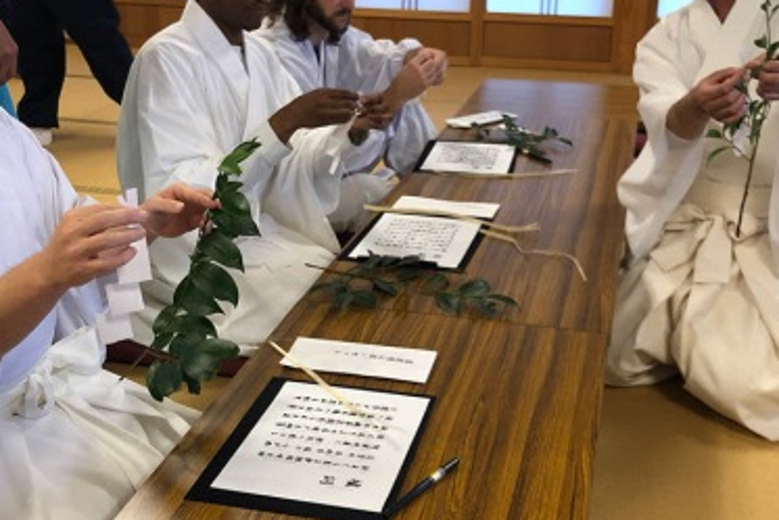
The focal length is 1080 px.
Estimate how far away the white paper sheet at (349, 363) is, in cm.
183.3
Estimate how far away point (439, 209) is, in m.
2.699
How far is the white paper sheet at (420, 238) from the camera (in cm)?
245.5
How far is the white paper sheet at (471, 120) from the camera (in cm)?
369.5
